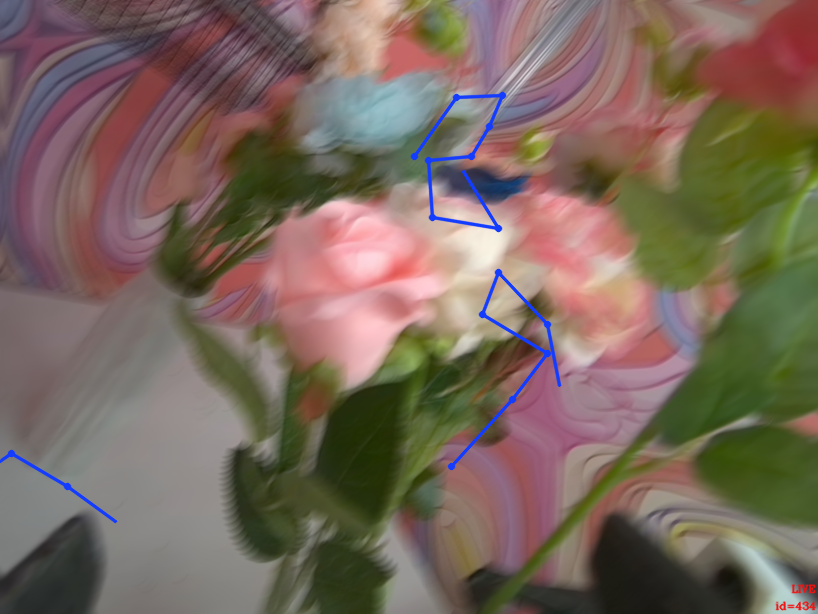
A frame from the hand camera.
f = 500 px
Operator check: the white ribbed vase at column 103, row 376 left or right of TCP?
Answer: left
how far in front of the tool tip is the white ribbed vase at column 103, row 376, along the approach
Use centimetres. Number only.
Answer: 31.4
